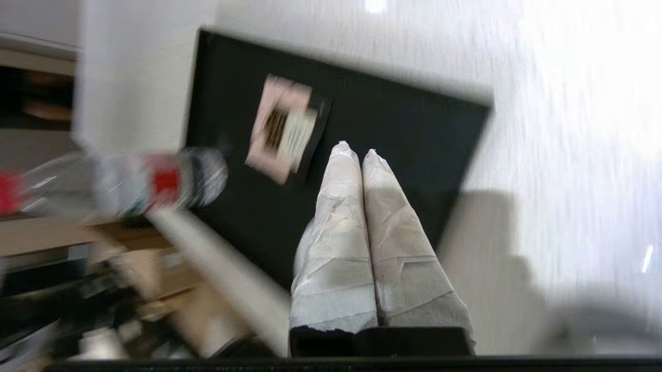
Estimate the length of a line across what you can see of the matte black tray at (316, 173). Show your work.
True size ≈ 23.9 cm
Edge pixels: (285, 287), (345, 68)
Apparent size = sqrt((345 - 285)^2 + (287 - 68)^2) = 227 px
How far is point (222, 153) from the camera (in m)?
0.437
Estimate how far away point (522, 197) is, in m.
0.220
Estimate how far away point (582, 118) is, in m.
0.197
